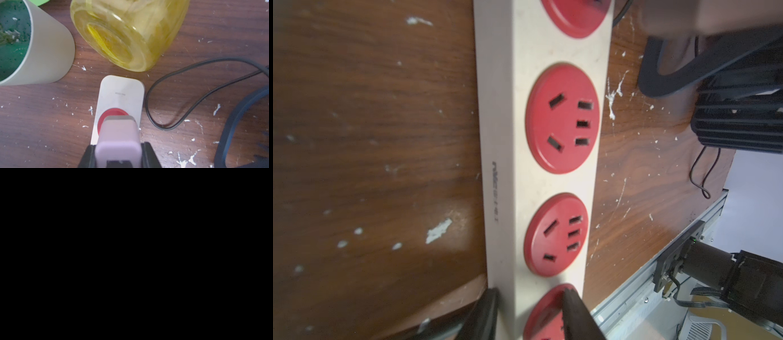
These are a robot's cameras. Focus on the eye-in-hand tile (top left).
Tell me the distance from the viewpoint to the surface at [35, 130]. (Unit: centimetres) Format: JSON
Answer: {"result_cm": 19}
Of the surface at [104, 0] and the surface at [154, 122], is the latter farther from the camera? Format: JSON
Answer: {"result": true}
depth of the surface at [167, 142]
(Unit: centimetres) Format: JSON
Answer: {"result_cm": 18}
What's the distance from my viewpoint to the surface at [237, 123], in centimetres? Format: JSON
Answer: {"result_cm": 17}
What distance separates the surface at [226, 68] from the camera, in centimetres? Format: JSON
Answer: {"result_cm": 17}
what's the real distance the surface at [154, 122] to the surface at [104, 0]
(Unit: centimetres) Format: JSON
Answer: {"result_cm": 13}
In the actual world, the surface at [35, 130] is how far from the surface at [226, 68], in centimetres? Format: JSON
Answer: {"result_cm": 24}
